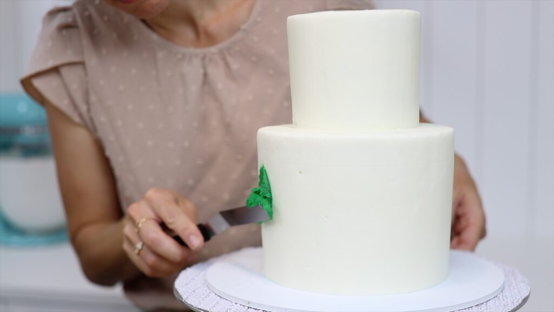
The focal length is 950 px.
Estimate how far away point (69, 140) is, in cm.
116.1
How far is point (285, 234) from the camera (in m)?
0.828
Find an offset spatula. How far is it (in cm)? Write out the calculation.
Location: (226, 221)
Edge pixels: (167, 234), (266, 212)
Apparent span = √((266 − 167)² + (234 − 212)²) = 101 px
True span ≈ 9.5 cm
Depth = focal length × true span / apparent span = 950 × 9.5 / 101 = 89.4 cm
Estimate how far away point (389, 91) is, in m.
0.812
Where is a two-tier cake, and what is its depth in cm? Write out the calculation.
Location: (357, 161)
Edge pixels: (353, 12), (360, 294)
Apparent span = √((360 − 353)² + (294 − 12)²) = 282 px
True span ≈ 23.8 cm
Depth = focal length × true span / apparent span = 950 × 23.8 / 282 = 80.2 cm
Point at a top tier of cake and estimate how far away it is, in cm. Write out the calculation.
Location: (354, 70)
Edge pixels: (290, 70), (419, 69)
Apparent span = √((419 − 290)² + (70 − 69)²) = 129 px
True span ≈ 10.9 cm
Depth = focal length × true span / apparent span = 950 × 10.9 / 129 = 80.3 cm
